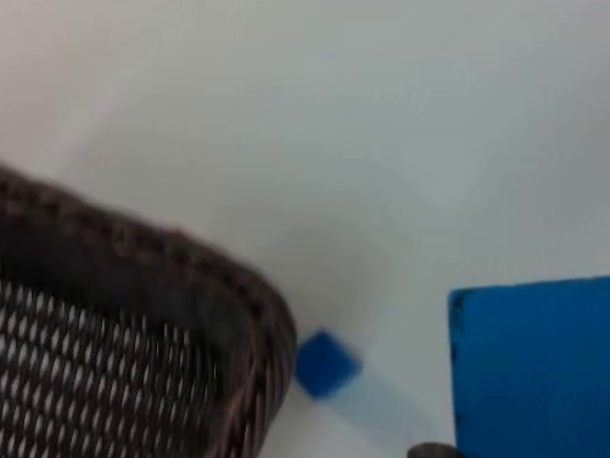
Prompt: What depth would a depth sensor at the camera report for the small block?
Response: From where the picture was taken, the small block is about 16.1in away.

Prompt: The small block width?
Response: The small block is roughly 1.3in across.

